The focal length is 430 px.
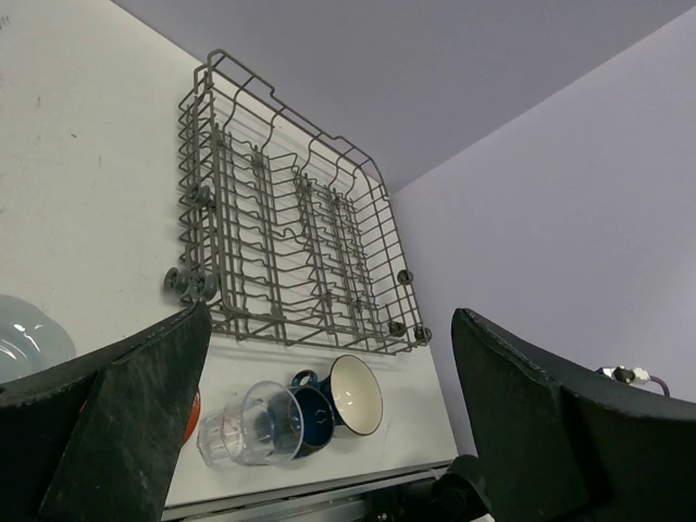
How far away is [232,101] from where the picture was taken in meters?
0.754

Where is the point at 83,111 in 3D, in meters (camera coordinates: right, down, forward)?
(-0.325, -0.188, 0.521)

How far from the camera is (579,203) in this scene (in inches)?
34.84

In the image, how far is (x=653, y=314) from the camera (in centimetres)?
75.8

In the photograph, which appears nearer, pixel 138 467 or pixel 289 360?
pixel 138 467

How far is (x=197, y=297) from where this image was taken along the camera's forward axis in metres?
0.472

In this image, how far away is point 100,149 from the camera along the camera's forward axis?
516 mm

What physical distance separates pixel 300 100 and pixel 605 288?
71.0 cm

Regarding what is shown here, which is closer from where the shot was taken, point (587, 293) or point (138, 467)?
point (138, 467)

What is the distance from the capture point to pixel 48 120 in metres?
0.480

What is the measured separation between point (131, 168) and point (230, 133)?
21.6 centimetres

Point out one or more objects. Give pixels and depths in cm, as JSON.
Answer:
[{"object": "tumbler", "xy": [252, 424], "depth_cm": 47.7}]

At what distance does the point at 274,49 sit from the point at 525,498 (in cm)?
81.9

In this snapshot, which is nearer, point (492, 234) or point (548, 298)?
point (548, 298)

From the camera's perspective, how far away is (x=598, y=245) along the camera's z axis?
84.2 cm

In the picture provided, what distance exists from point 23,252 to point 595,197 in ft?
3.119

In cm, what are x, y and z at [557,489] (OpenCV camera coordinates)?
(3.8, 4.1, 7.6)

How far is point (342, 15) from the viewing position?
2.383 feet
